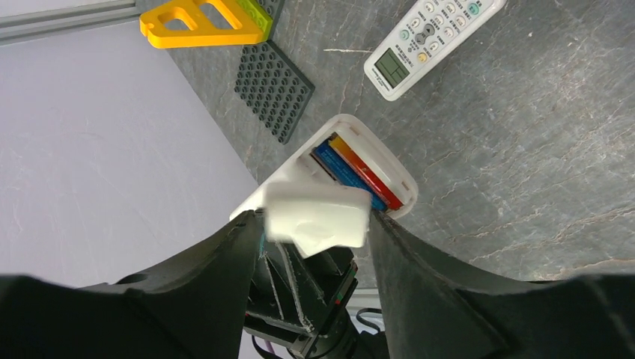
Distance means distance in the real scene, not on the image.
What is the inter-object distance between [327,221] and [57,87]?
662 mm

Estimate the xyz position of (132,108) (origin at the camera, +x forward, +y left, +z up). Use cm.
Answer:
(63.5, 36.1, 14.2)

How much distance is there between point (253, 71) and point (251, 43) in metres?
0.067

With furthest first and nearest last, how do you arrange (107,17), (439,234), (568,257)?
(107,17), (439,234), (568,257)

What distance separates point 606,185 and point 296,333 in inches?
10.29

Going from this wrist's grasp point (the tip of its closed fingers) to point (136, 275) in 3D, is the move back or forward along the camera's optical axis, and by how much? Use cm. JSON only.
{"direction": "back", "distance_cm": 7.2}

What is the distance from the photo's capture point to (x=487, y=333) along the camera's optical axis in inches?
2.11

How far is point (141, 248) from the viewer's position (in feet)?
1.879

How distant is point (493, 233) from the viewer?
1.116ft

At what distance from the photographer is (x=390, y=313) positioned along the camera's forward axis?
0.354 feet

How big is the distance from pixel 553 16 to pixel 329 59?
215 mm

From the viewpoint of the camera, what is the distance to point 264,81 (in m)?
0.460

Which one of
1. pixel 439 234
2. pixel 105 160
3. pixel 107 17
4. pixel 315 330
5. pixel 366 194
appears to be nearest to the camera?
pixel 366 194

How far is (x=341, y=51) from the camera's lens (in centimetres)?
36.0

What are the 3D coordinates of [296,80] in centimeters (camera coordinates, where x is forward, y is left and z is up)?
(41.5, 2.4, 12.8)

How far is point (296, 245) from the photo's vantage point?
19.8 centimetres

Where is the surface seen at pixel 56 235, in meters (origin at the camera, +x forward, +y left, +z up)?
(0.519, 0.420, -0.090)

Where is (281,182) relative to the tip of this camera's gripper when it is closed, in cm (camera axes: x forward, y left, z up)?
(2.0, 1.6, 1.6)

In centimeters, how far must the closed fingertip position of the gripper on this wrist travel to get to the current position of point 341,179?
2.2

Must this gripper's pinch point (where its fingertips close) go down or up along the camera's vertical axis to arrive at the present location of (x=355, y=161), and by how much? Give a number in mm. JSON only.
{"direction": "up", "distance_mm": 25}

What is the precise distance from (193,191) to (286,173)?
1.750 ft

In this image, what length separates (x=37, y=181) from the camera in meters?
0.527

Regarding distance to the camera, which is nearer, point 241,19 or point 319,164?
point 319,164

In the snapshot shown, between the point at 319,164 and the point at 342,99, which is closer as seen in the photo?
the point at 319,164

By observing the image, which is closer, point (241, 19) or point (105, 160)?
point (241, 19)

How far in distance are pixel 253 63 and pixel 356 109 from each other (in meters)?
0.177

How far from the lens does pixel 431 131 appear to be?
33.1 centimetres
